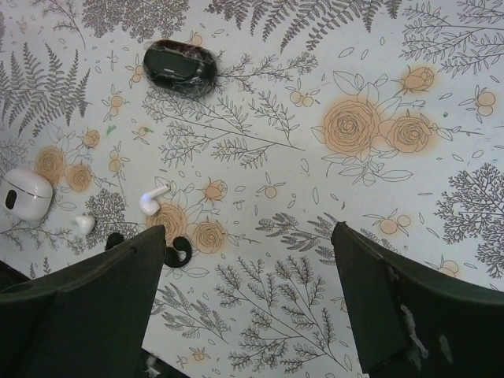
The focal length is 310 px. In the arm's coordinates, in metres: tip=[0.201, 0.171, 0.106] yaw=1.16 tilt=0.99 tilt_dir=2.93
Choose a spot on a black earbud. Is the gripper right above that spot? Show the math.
Black earbud: pixel (181, 243)
Spot straight below the gripper: (286, 227)
Gap right in the image ≈ -0.087 m
Gap up in the image ≈ -0.015 m
Image right, in the arm's axes = (cos(yaw), sin(yaw)) = (cos(1.16), sin(1.16)) = (0.399, 0.917)
Image up, in the arm's axes = (-sin(yaw), cos(yaw)) = (-0.917, 0.399)
Move = gap right × image right + gap up × image up = -0.087 × (0.399, 0.917) + (-0.015) × (-0.917, 0.399) = (-0.021, -0.086) m
New position = tip + move = (0.201, 0.171) + (-0.021, -0.086) = (0.180, 0.085) m
Distance to move = √((-0.021)² + (-0.086)²) = 0.089 m
Lined up (within 0.02 m)? 0.089 ≥ 0.02, so no
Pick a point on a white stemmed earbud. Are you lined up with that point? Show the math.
White stemmed earbud: pixel (150, 206)
Spot straight below the gripper: (286, 227)
Gap right in the image ≈ -0.115 m
Gap up in the image ≈ 0.015 m
Image right, in the arm's axes = (cos(yaw), sin(yaw)) = (cos(1.16), sin(1.16)) = (0.399, 0.917)
Image up, in the arm's axes = (-sin(yaw), cos(yaw)) = (-0.917, 0.399)
Move = gap right × image right + gap up × image up = -0.115 × (0.399, 0.917) + 0.015 × (-0.917, 0.399) = (-0.060, -0.099) m
New position = tip + move = (0.201, 0.171) + (-0.060, -0.099) = (0.141, 0.072) m
Distance to move = √((-0.060)² + (-0.099)²) = 0.116 m
Lined up (within 0.02 m)? 0.116 ≥ 0.02, so no
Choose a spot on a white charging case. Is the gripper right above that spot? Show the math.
White charging case: pixel (25, 190)
Spot straight below the gripper: (286, 227)
Gap right in the image ≈ -0.242 m
Gap up in the image ≈ 0.031 m
Image right, in the arm's axes = (cos(yaw), sin(yaw)) = (cos(1.16), sin(1.16)) = (0.399, 0.917)
Image up, in the arm's axes = (-sin(yaw), cos(yaw)) = (-0.917, 0.399)
Move = gap right × image right + gap up × image up = -0.242 × (0.399, 0.917) + 0.031 × (-0.917, 0.399) = (-0.125, -0.210) m
New position = tip + move = (0.201, 0.171) + (-0.125, -0.210) = (0.076, -0.039) m
Distance to move = √((-0.125)² + (-0.210)²) = 0.244 m
Lined up (within 0.02 m)? 0.244 ≥ 0.02, so no
